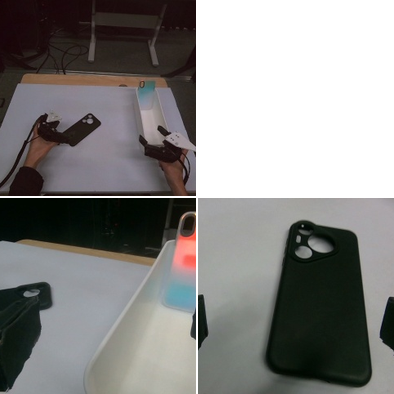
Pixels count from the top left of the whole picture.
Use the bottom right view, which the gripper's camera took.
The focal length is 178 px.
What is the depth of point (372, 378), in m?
0.132
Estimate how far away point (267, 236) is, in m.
0.203
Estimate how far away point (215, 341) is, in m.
0.138
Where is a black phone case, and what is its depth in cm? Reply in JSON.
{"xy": [320, 308], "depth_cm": 14.9}
